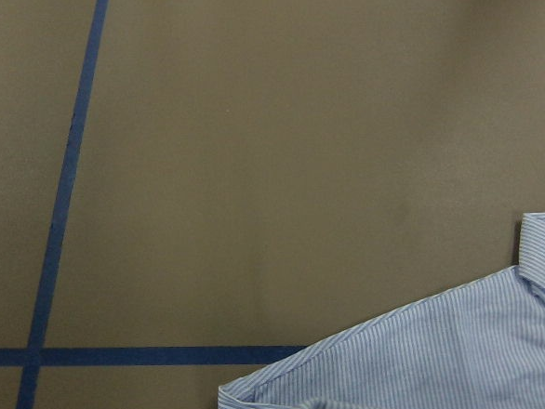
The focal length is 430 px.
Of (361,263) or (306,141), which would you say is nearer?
(361,263)

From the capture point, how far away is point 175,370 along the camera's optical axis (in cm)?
24.0

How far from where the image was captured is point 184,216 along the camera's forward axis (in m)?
0.277

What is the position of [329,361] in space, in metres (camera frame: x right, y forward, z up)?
(0.032, 0.238, -0.087)

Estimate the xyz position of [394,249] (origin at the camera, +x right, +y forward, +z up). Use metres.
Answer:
(0.076, 0.268, -0.028)

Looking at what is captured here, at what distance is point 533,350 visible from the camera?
24.3 cm

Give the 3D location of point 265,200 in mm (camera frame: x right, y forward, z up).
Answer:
(-4, 280, 3)

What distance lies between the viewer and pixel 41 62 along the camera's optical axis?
326 mm

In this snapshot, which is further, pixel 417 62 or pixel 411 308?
pixel 417 62

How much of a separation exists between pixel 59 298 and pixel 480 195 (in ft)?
0.890

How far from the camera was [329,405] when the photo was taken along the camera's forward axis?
22.1cm

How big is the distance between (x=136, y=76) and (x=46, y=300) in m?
0.168

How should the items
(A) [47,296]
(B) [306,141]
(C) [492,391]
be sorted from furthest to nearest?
(B) [306,141] > (A) [47,296] > (C) [492,391]

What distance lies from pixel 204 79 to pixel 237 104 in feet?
0.110

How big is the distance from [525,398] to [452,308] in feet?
0.195

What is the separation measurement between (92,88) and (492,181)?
287mm

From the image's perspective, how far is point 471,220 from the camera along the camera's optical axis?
276 mm

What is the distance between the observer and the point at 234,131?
299 millimetres

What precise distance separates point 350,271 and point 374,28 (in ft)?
0.652

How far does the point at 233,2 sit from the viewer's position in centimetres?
35.2

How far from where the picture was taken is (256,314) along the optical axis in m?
0.252

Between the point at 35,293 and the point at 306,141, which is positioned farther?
the point at 306,141

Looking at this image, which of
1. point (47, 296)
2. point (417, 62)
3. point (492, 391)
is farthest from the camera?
point (417, 62)
